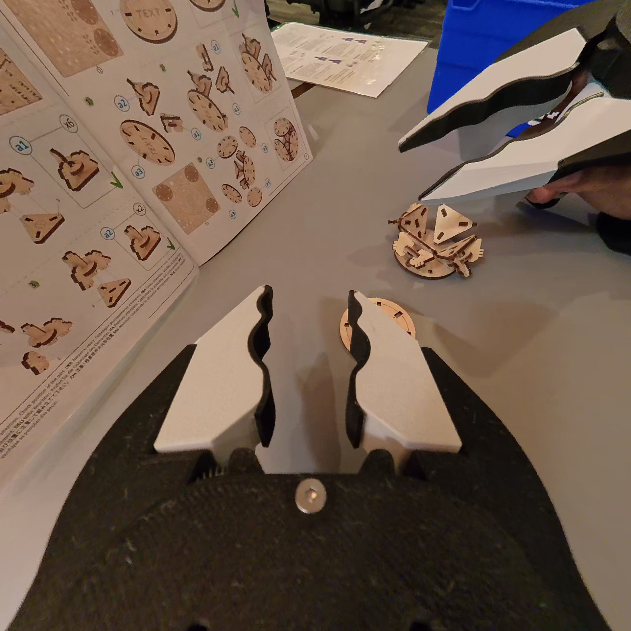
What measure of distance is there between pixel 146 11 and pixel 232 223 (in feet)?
0.419

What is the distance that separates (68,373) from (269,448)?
123 mm

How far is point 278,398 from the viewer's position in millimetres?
168

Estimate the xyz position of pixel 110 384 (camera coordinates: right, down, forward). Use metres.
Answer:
(-0.135, 0.045, 0.175)

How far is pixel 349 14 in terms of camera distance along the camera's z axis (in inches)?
61.43

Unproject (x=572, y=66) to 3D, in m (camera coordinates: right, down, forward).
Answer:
(0.137, -0.133, 0.141)

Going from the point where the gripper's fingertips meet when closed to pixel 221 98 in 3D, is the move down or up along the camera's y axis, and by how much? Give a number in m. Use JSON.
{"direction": "up", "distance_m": 0.152}

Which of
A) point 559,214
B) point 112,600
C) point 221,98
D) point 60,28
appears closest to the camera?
point 112,600

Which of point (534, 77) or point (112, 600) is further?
point (534, 77)

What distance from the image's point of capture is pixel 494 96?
15.2 centimetres

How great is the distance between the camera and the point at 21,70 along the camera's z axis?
122 mm

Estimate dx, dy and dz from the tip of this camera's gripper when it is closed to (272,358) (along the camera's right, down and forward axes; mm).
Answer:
(-30, 44, 29)

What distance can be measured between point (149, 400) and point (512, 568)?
0.084 meters

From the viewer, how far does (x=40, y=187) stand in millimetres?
133

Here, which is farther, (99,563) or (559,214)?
(559,214)

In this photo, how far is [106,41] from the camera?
0.145m

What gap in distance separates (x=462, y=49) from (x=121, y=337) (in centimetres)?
41.4

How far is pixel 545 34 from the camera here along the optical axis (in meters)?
0.149

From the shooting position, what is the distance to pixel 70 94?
138 mm

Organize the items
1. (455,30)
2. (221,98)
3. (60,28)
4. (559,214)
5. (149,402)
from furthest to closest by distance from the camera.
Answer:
1. (455,30)
2. (559,214)
3. (221,98)
4. (60,28)
5. (149,402)

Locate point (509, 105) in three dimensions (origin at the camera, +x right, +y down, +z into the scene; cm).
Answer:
(11.8, -12.8, 16.1)

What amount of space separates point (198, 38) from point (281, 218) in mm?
129

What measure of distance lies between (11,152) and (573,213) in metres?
0.398

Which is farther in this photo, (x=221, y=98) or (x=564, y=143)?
(x=221, y=98)

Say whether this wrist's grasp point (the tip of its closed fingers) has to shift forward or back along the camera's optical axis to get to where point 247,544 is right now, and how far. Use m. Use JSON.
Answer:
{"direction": "back", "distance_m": 0.109}

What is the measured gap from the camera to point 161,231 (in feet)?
0.616

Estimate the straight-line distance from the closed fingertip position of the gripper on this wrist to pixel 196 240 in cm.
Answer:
12.1
